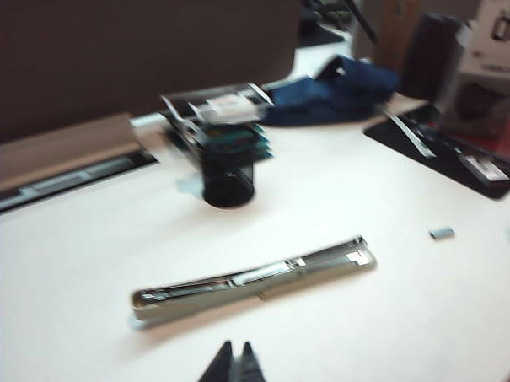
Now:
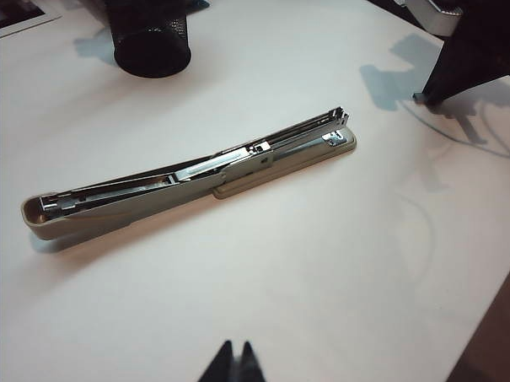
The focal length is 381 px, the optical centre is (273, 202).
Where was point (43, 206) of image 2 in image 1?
[144, 295]
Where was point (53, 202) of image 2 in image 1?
[150, 294]
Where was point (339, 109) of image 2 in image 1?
[361, 238]
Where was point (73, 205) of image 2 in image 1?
[164, 297]
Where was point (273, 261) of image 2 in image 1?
[300, 355]
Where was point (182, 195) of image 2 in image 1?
[236, 295]
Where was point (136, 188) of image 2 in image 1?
[205, 288]
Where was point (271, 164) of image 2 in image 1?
[305, 277]
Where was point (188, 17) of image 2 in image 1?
[255, 165]
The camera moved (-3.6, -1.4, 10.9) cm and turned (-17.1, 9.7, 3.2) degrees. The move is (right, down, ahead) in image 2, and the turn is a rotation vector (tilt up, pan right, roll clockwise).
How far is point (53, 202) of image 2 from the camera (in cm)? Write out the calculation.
Match in image 1: (150, 294)
Lens distortion: small
Corrected for the turn = (150, 294) rotated by (17.1, -9.7, -3.2) degrees = (81, 189)
Disparity in x = 81 − 53 = 28 px
Pixels from centre = 81 − 273 = -192 px
Depth = (focal length × move right − pixels from centre × move ahead) ÷ disparity = (381 × (-3.6) − (-192) × 10.9) ÷ 28 = (-1371.6 − (-2092.8)) ÷ 28 = 721.2 ÷ 28 = 25.8 cm
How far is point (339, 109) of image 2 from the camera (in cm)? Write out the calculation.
Match in image 1: (361, 238)
Lens distortion: small
Corrected for the turn = (361, 238) rotated by (17.1, -9.7, -3.2) degrees = (294, 120)
Disparity in x = 294 − 339 = -45 px
Pixels from centre = 294 − 273 = 21 px
Depth = (focal length × move right − pixels from centre × move ahead) ÷ disparity = (381 × (-3.6) − 21 × 10.9) ÷ (-45) = (-1371.6 − 228.9) ÷ (-45) = -1600.5 ÷ (-45) = 35.6 cm
